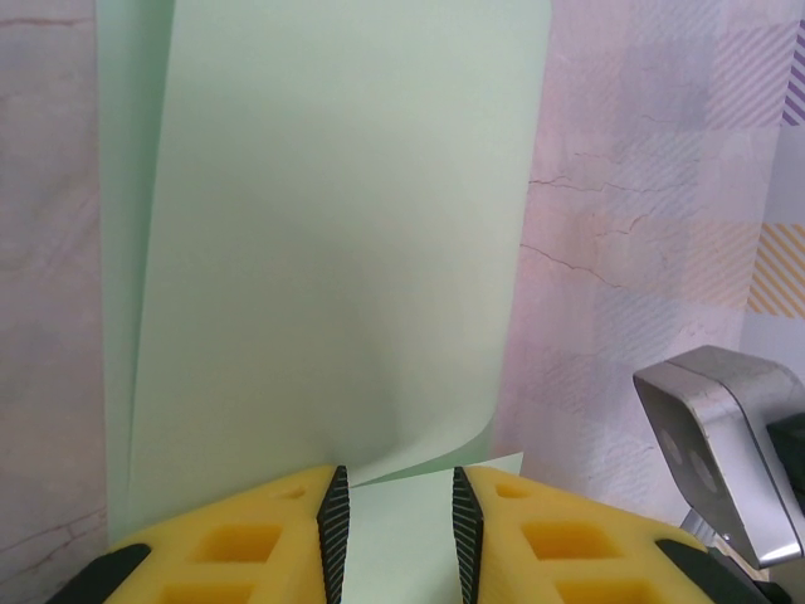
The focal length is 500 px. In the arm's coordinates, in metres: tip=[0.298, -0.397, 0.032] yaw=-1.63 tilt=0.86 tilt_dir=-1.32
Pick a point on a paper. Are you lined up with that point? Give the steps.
Paper: pixel (340, 251)
Going straight down, the gripper lands at: (356, 468)
Gap right in the image ≈ -0.004 m
Gap up in the image ≈ 0.045 m
Image right, in the arm's axes = (cos(yaw), sin(yaw)) = (cos(-1.63), sin(-1.63)) = (-0.059, -0.998)
Image up, in the arm's axes = (-sin(yaw), cos(yaw)) = (0.998, -0.059)
Move = gap right * image right + gap up * image up = -0.004 * (-0.059, -0.998) + 0.045 * (0.998, -0.059) = (0.045, 0.001) m
Target = tip + move = (0.298, -0.397) + (0.045, 0.001) = (0.343, -0.396) m
Distance to move = sqrt(0.045^2 + 0.001^2) = 0.045 m
Lined up (within 0.02 m)? 0.045 >= 0.02, so no
